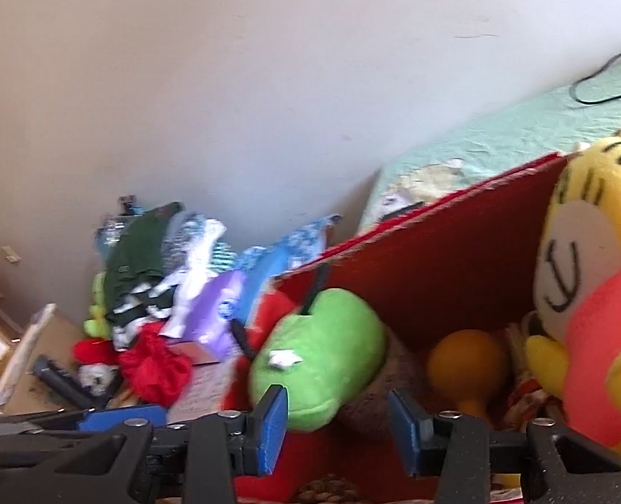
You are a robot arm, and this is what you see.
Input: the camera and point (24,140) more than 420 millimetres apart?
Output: Yes
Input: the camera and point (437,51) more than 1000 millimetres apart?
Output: No
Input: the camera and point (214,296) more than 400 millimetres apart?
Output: Yes
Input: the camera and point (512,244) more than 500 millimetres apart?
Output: No
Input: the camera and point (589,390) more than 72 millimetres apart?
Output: Yes
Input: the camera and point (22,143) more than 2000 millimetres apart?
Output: No
